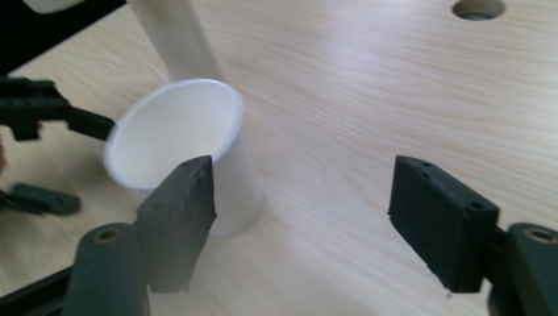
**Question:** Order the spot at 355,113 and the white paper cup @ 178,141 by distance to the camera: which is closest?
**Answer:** white paper cup @ 178,141

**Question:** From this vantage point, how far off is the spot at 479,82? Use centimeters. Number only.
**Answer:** 24.8

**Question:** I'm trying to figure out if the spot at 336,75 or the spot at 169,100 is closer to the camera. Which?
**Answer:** spot at 169,100

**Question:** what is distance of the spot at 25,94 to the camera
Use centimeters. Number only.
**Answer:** 23.8

